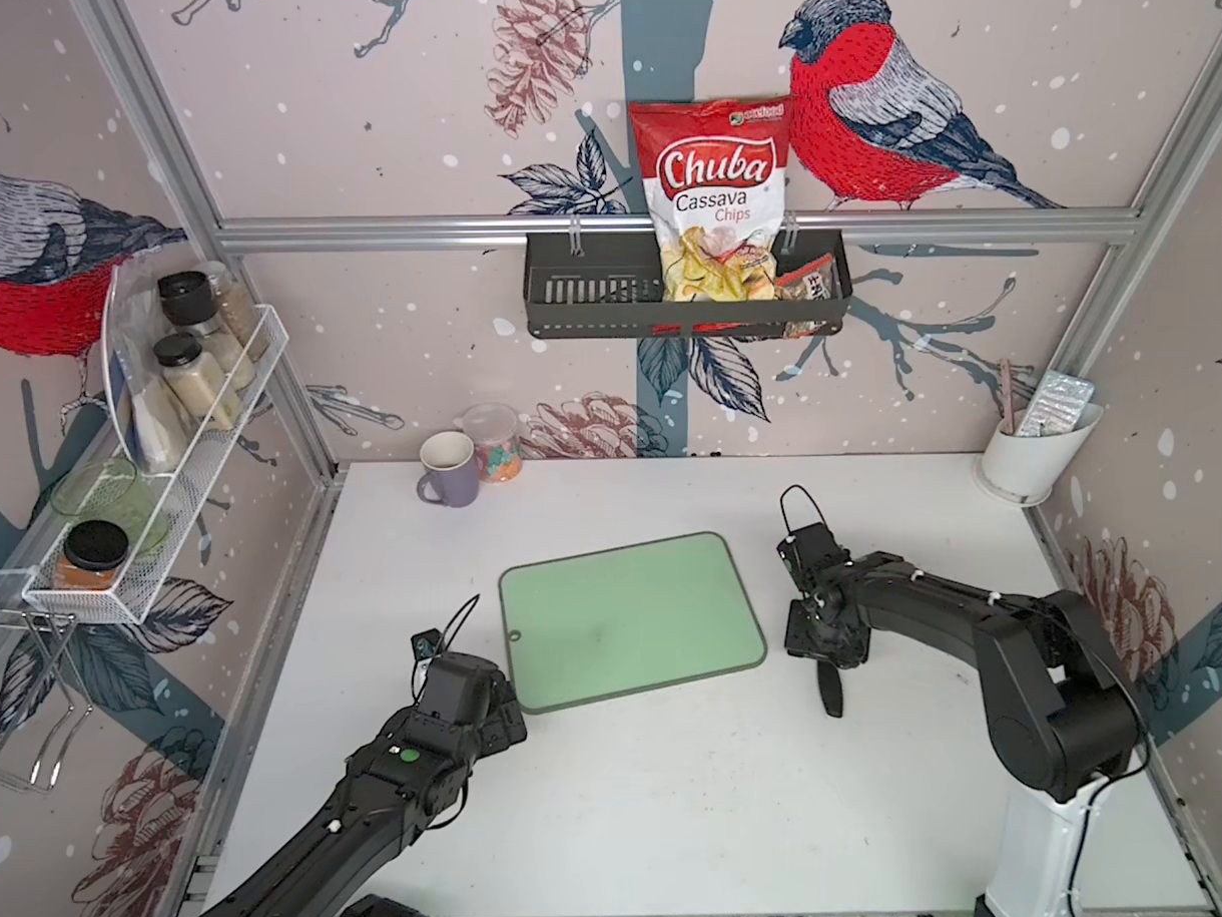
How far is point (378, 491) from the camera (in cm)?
120.9
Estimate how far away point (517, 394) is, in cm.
119.2
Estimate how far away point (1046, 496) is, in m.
1.148
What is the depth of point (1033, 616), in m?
0.572
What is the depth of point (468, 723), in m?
0.681
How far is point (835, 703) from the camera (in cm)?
93.3
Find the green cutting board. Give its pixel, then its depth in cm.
(626, 620), 101.9 cm
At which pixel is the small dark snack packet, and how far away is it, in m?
(817, 281), 0.870 m
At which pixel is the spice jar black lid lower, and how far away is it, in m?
(187, 369), 0.765 m
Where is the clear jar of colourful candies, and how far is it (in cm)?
(493, 433), 115.1 cm
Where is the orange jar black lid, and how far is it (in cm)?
(91, 554), 60.2 cm
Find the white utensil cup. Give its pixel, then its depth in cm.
(1023, 469), 111.0 cm
